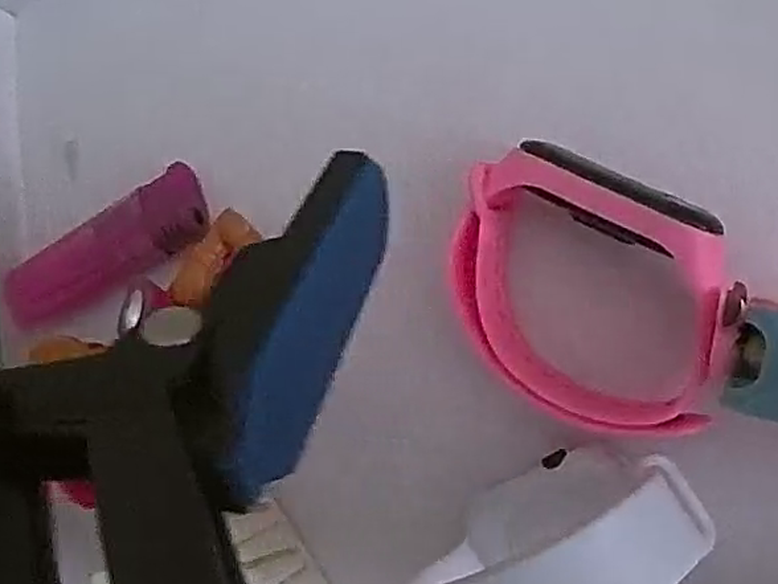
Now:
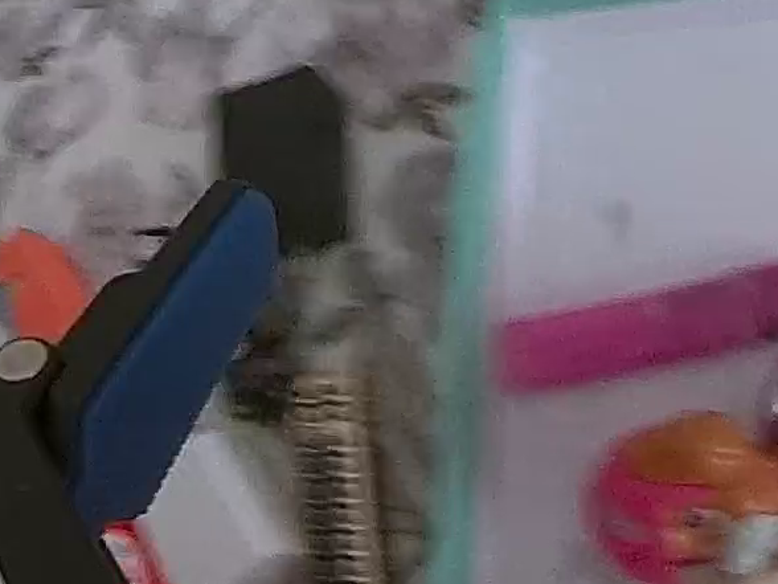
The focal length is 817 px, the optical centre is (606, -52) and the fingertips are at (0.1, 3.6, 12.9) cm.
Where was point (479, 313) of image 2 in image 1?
out of view
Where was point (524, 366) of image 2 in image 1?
[16, 311]
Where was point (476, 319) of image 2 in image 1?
out of view
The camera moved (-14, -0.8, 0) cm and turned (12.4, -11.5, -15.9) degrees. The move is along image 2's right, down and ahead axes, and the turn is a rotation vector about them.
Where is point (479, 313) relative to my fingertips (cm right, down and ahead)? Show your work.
Match in image 1: out of view, so can't triangulate
Estimated depth ~ 18.8 cm
Right of the camera ~ -3.2 cm
Down from the camera ~ 9.1 cm
From the fingertips = (right, down, depth) - fingertips = (-3.2, 9.1, 18.8) - (0.1, 3.6, 12.9) = (-3.3, 5.5, 5.9) cm
Between the fingers? no
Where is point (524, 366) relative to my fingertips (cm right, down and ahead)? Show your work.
Match in image 1: (16, 311)
Lens distortion: too large to triangulate
Estimated depth ~ 18.7 cm
Right of the camera ~ -2.1 cm
Down from the camera ~ 10.6 cm
From the fingertips = (right, down, depth) - fingertips = (-2.1, 10.6, 18.7) - (0.1, 3.6, 12.9) = (-2.2, 7.0, 5.8) cm
Between the fingers? no
